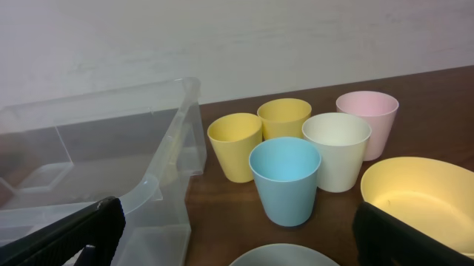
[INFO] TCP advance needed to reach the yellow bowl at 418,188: 6.1 in
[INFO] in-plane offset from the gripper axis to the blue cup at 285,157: Right 2.3 in, then down 3.0 in
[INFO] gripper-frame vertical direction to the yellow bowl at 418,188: Down
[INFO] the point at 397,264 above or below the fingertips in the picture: Below
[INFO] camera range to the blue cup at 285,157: 11.3 in
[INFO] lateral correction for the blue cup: Right
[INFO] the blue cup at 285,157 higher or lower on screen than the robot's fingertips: Higher
